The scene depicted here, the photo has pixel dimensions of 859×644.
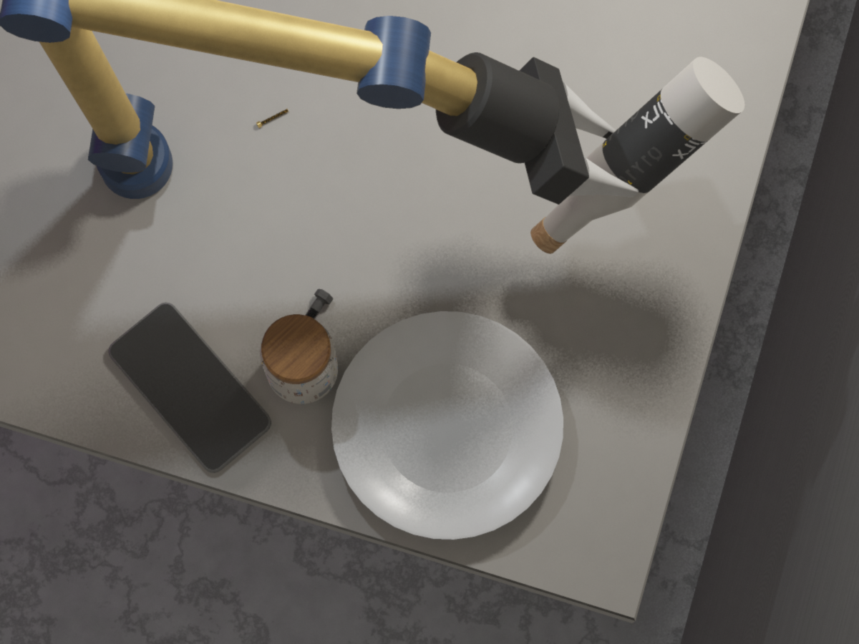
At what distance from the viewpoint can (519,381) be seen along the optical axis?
170.6cm

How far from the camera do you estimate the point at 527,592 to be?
98.95 inches

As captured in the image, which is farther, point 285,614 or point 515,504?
point 285,614

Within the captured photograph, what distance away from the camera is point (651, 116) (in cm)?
156.5

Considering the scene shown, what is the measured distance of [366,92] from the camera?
145.9cm

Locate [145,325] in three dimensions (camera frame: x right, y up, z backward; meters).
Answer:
(-0.267, -0.004, -1.721)

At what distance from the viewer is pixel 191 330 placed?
1720mm

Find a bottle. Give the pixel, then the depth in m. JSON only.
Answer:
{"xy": [650, 146], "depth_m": 1.569}

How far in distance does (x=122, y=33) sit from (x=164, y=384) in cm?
42.0

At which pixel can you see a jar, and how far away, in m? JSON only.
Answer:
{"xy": [298, 358], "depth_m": 1.625}

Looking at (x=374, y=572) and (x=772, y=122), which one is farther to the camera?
(x=374, y=572)

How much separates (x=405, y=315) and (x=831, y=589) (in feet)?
1.54

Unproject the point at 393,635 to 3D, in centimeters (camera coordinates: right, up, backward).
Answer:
(-4.9, -42.7, -249.9)

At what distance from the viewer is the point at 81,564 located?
252.0 cm

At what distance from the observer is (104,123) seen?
1.59m

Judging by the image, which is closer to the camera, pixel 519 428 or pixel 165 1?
pixel 165 1

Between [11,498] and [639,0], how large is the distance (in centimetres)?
121.4

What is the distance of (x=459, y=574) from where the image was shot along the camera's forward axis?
251.9 centimetres

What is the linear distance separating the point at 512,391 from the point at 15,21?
59.3 centimetres
